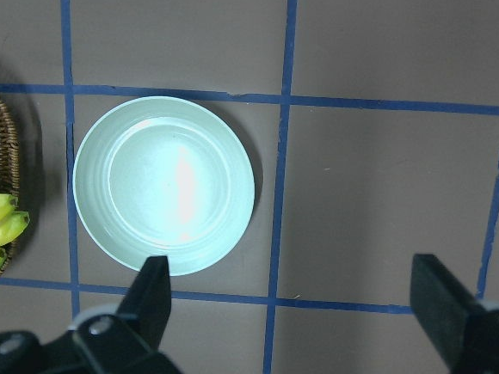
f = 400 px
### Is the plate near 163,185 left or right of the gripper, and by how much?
12.6 centimeters left

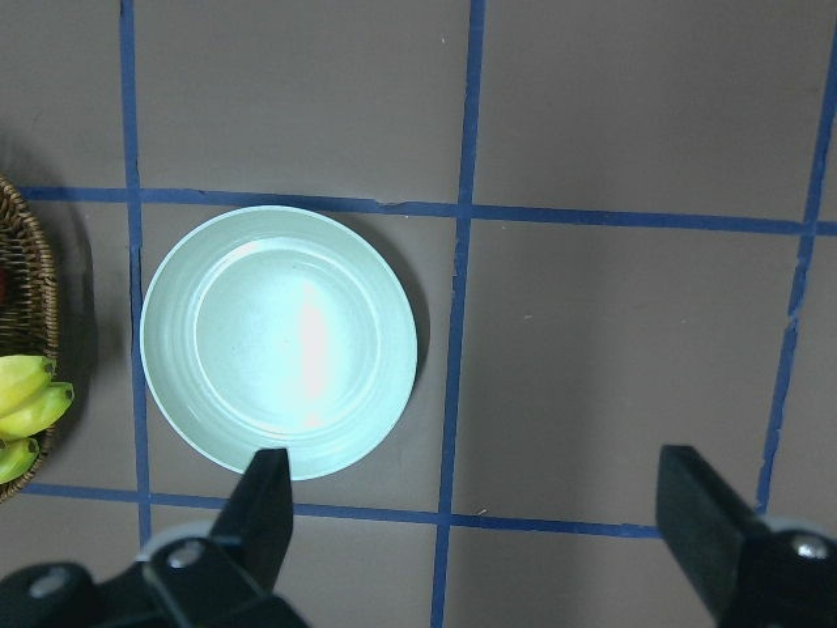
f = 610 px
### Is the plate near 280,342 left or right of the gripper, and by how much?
12.6 centimeters left

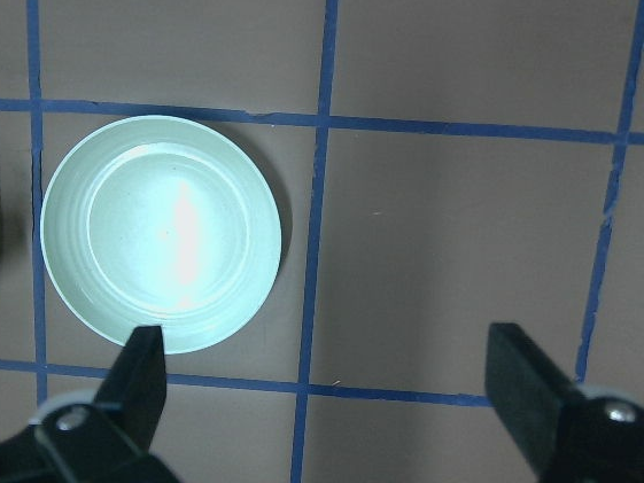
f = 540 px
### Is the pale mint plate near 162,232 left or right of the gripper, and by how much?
12.2 centimeters left

